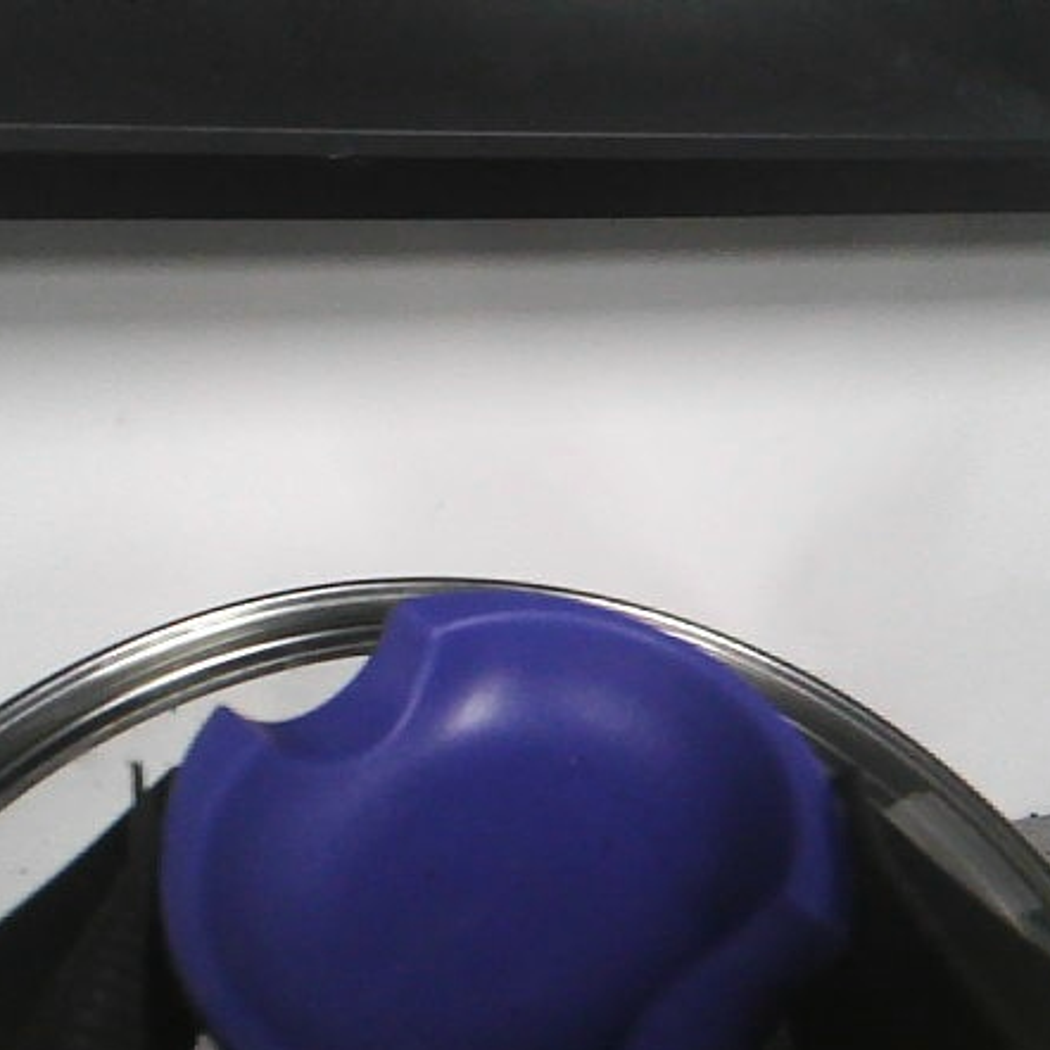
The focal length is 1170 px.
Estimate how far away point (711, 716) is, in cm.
11.6
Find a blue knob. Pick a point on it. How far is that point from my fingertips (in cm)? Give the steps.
Where the fingertips would meet: at (508, 856), depth ≈ 11.6 cm
Blue knob: at (514, 892), depth ≈ 10.7 cm
Forward = object depth - fingertip depth = 10.7 - 11.6 = -0.9 cm
Right of the fingertips ≈ 0.1 cm
Down from the fingertips ≈ 0.1 cm
Straight-line distance = sqrt(forward^2 + right^2 + down^2) = sqrt((-0.9)^2 + 0.1^2 + 0.1^2) = 0.9 cm
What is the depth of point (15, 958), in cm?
7.7
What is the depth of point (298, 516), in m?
0.391
